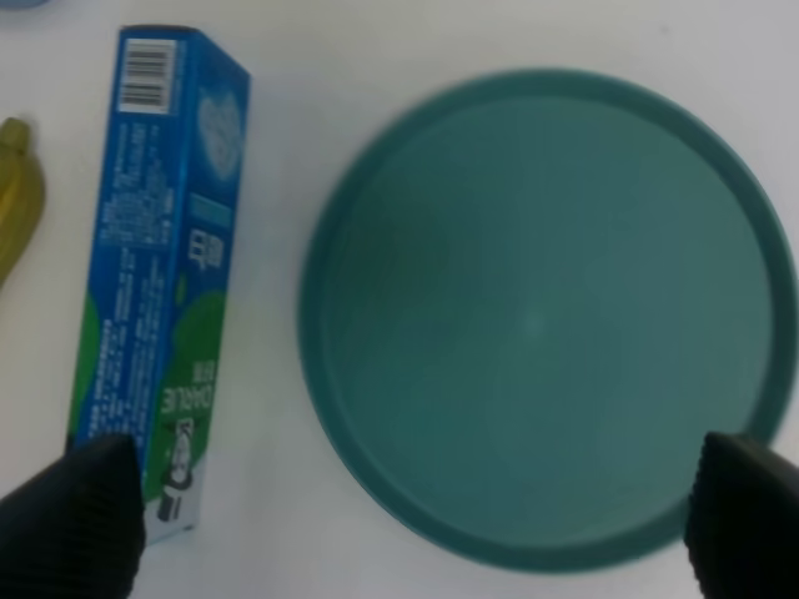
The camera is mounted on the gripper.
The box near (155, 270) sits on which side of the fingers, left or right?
left

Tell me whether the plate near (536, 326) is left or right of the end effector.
right

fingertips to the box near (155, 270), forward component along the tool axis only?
22.5 cm

